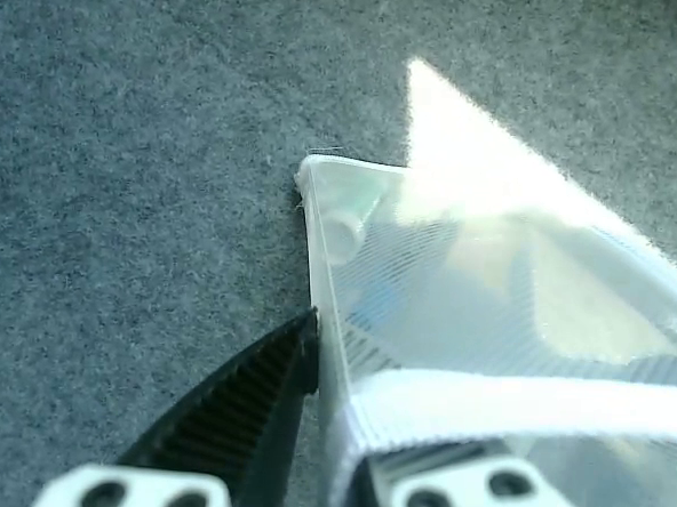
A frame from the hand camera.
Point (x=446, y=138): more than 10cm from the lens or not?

Yes.

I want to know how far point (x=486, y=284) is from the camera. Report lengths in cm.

It's roughly 26.0cm from the lens.

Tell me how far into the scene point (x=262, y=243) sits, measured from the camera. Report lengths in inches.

That's 10.8in.

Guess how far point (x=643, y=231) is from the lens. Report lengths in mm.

Roughly 284mm from the viewpoint.

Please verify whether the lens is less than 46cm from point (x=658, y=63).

Yes.

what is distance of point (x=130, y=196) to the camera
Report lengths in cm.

That's 27.5cm.

